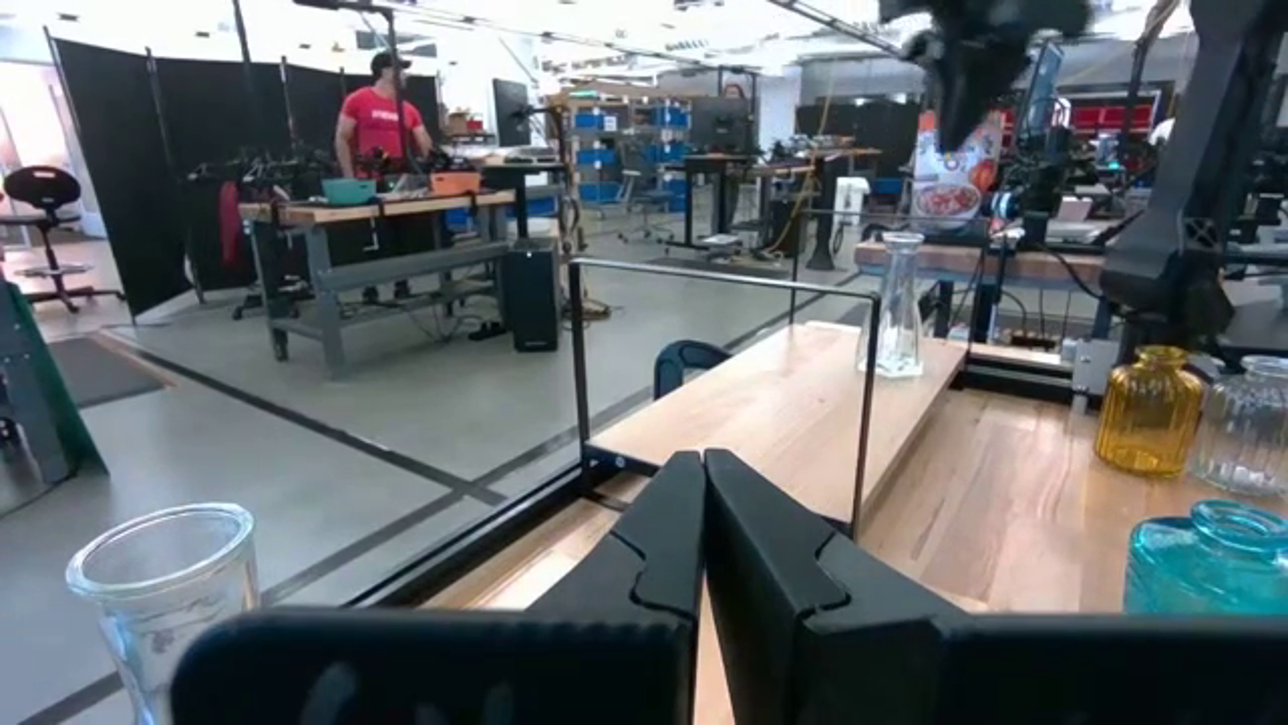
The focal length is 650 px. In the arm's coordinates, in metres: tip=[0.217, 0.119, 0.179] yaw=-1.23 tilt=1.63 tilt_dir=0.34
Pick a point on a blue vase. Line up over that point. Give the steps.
Blue vase: pixel (1210, 556)
Where the gripper would land: below the picture
Error right in the picture ≈ 0.235 m
Error up in the picture ≈ 0.150 m
Picture right, in the arm's axes = (cos(yaw), sin(yaw)) = (cos(-1.23), sin(-1.23)) = (0.334, -0.942)
Picture up, in the arm's axes = (-sin(yaw), cos(yaw)) = (0.942, 0.334)
Move = error right * picture right + error up * picture up = 0.235 * (0.334, -0.942) + 0.150 * (0.942, 0.334) = (0.220, -0.171) m
Target = tip + move = (0.217, 0.119) + (0.220, -0.171) = (0.437, -0.052) m
Length of the move = sqrt(0.220^2 + (-0.171)^2) = 0.279 m
Lined up before moving (within 0.02 m)? 0.279 >= 0.02, so no
